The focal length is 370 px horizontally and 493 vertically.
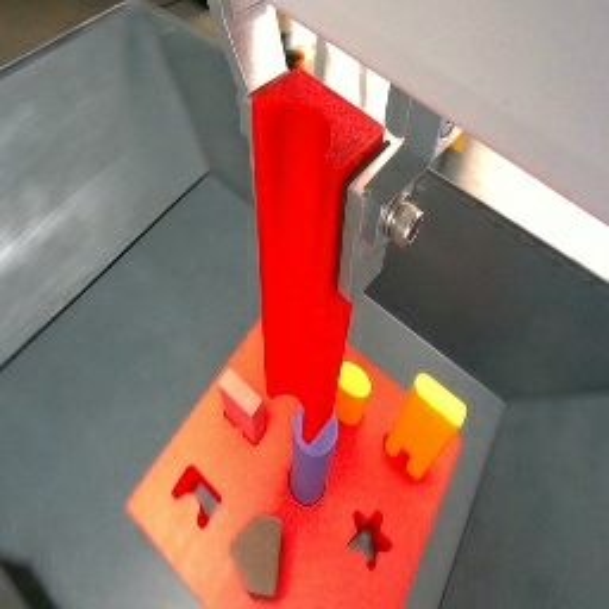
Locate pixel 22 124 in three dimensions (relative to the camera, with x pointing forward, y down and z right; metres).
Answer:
(0.449, -0.165, -0.336)

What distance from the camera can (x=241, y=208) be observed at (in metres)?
0.568

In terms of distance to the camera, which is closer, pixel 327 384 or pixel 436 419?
pixel 327 384

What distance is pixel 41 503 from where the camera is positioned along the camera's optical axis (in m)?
0.376

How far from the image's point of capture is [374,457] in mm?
358

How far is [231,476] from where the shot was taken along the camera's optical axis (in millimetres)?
345

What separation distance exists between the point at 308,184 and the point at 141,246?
0.447 meters

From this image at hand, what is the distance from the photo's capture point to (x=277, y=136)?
138mm

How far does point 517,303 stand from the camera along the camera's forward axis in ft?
1.277

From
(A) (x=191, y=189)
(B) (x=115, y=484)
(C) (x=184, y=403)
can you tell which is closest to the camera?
(B) (x=115, y=484)

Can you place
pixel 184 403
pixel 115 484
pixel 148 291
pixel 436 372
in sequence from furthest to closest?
1. pixel 148 291
2. pixel 436 372
3. pixel 184 403
4. pixel 115 484

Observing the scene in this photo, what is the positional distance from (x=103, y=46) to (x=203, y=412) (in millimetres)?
401

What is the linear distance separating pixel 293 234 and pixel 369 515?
24.9 cm

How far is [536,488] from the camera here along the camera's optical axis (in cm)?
35.4

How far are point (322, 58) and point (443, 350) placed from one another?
0.323 metres

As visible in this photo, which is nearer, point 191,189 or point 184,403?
point 184,403

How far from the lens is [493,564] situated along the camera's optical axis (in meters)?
0.337

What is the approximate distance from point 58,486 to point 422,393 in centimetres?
37.0

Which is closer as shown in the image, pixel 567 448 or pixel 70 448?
pixel 567 448

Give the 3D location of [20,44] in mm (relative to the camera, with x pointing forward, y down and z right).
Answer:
(608, -323, -457)

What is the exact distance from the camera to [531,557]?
32.1 cm

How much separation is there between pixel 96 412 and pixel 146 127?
308 millimetres

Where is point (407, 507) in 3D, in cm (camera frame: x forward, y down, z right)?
(33.9, 14.0, 10.1)
